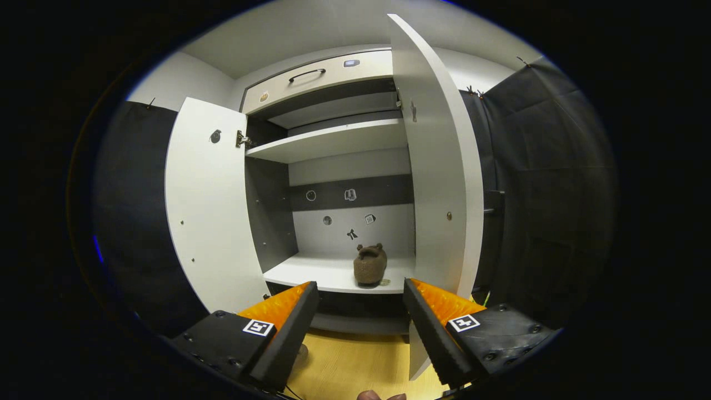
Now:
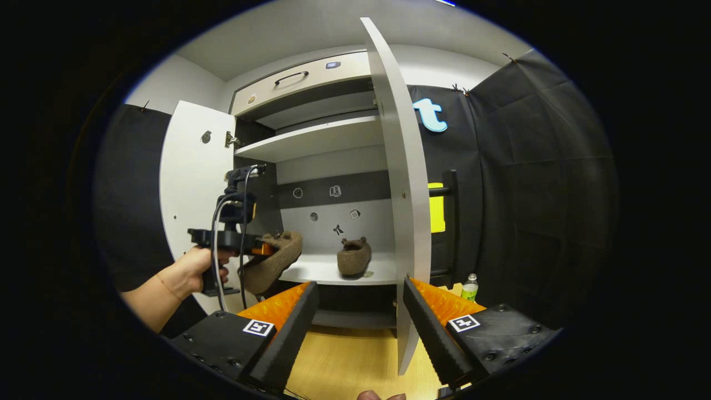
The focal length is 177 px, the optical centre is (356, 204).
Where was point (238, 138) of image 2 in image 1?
[249, 137]
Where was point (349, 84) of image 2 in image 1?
[368, 83]
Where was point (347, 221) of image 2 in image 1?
[361, 226]
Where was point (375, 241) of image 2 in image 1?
[391, 247]
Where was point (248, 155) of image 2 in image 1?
[260, 155]
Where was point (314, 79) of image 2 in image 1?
[331, 77]
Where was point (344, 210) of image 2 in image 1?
[359, 214]
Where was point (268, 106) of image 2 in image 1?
[281, 105]
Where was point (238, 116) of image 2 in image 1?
[249, 115]
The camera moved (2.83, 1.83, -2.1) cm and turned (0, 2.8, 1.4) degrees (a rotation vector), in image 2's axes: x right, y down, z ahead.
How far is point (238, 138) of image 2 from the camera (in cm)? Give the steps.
Same point in image 1: (249, 137)
Lens distortion: too large to triangulate
Estimated depth ≈ 46.5 cm
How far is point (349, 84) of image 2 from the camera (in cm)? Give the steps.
Same point in image 1: (368, 83)
Lens distortion: too large to triangulate
Estimated depth ≈ 39.4 cm
